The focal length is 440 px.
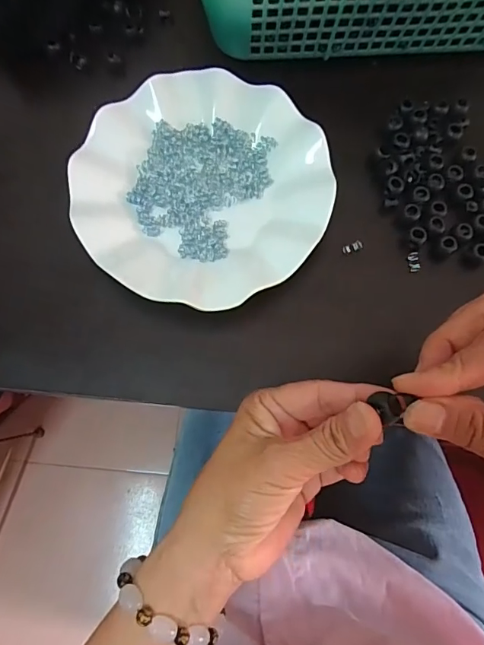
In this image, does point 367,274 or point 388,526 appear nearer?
point 367,274

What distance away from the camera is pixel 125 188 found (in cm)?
32.8

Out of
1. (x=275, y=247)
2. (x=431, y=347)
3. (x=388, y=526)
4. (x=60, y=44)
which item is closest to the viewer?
(x=431, y=347)

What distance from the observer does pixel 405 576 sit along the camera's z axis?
33.3cm

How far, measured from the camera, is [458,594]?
0.390 metres

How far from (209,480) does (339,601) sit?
18.4 centimetres

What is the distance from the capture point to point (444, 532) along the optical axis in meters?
0.421

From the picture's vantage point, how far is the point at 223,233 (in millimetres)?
323

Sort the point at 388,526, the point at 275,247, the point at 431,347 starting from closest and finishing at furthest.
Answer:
the point at 431,347
the point at 275,247
the point at 388,526

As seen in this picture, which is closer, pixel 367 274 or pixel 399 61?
pixel 367 274

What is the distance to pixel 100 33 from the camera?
0.371 m

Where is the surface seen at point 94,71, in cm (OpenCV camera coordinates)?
(-12.3, -21.0, 37.0)

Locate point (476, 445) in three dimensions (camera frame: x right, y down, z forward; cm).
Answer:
(9.8, 5.1, 18.4)

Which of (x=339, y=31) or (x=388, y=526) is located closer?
(x=339, y=31)

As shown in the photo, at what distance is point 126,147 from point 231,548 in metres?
0.283

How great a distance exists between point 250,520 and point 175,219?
212 mm

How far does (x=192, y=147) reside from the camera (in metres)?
0.341

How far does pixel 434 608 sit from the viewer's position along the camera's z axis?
12.54 inches

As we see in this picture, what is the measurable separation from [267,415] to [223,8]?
295mm

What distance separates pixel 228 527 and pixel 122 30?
394mm

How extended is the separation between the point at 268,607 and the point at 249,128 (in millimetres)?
352

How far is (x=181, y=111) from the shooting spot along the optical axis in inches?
13.47

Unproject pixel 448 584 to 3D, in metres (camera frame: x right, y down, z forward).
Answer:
(0.183, 0.232, 0.391)
